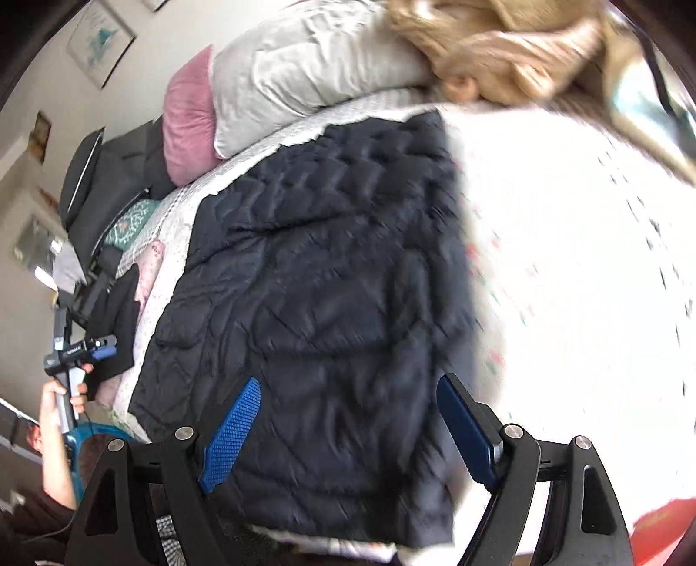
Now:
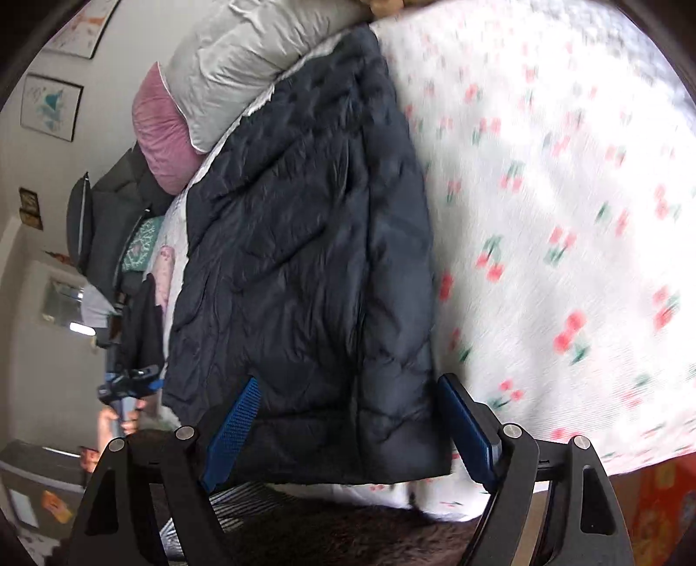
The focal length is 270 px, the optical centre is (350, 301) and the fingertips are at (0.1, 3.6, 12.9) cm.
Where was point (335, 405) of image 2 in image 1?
[373, 497]
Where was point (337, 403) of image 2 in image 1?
[376, 496]
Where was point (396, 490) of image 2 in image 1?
[390, 549]
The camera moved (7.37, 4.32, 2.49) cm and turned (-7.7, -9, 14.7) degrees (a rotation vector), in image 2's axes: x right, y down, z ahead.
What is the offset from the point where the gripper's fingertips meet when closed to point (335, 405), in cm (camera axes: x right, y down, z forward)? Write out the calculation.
Same point in image 1: (373, 497)
Lens distortion: too large to triangulate
Depth: about 15.0 cm
Right of the camera: about -0.9 cm
Down from the camera: about 6.2 cm
From the fingertips = (right, down, depth) - fingertips = (-0.9, 6.2, 15.0) - (0.1, 3.6, 12.9) = (-1.0, 2.6, 2.1) cm
If I closed now, would that point be between the fingertips? no
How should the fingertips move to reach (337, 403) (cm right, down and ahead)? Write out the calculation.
Same point in image 1: (376, 496)
Lens distortion: too large to triangulate
Depth: about 14.9 cm
Right of the camera: about -0.7 cm
Down from the camera: about 6.0 cm
From the fingertips = (right, down, depth) - fingertips = (-0.7, 6.0, 14.9) - (0.1, 3.6, 12.9) = (-0.8, 2.4, 2.0) cm
If I closed now, would that point be between the fingertips? no
